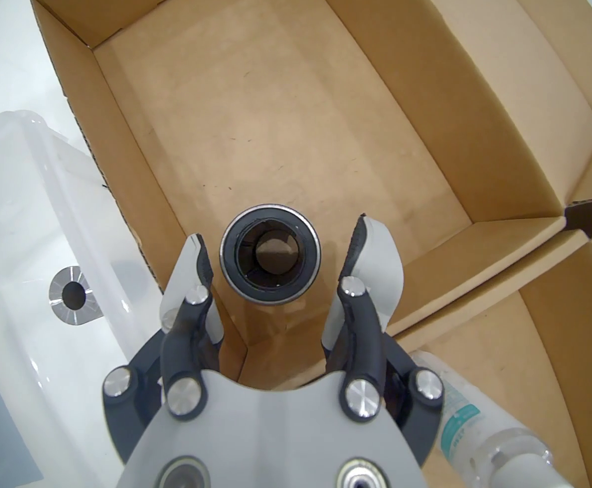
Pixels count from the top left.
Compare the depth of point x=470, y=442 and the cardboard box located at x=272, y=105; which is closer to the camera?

point x=470, y=442

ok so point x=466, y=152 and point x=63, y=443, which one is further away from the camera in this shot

point x=63, y=443

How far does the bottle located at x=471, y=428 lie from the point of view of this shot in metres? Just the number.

0.108

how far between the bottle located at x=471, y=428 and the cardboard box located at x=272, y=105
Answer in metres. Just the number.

0.234

